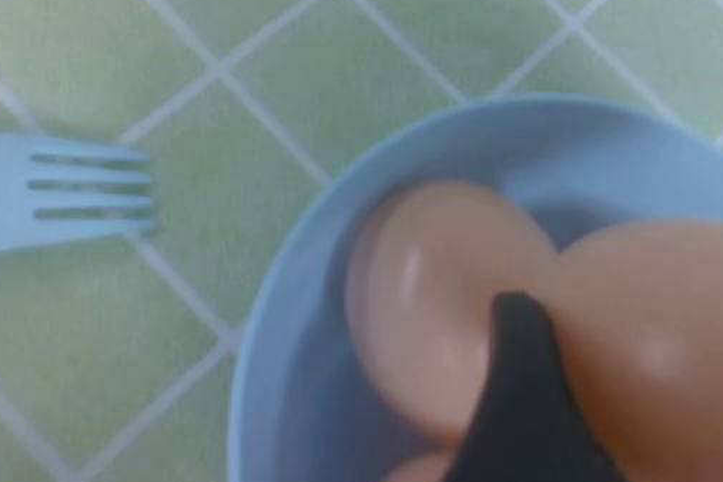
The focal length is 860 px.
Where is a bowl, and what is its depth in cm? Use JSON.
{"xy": [287, 313], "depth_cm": 16.4}
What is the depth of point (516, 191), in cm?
19.6
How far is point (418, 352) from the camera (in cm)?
15.7
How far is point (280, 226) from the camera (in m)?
0.21
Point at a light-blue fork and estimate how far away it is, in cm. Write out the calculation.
Pixel: (44, 190)
Endpoints: (41, 137), (50, 243)
Size in pixels = √((50 − 41)² + (243 − 137)²) = 106 px
True size ≈ 2.5 cm
Distance = focal length × true size ÷ size in pixels = 860 × 2.5 ÷ 106 = 20.3 cm
